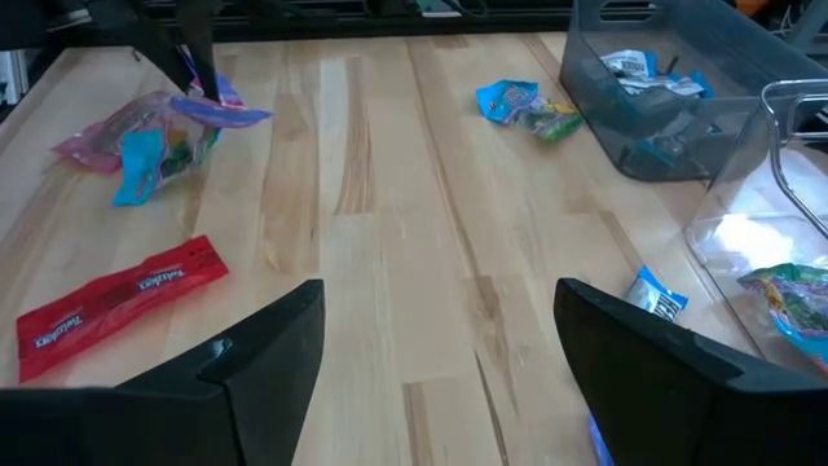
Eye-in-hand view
Does the packet near [79, 319] lie left or right of the jaws? Tell me briefly. -> Confirmed: left.
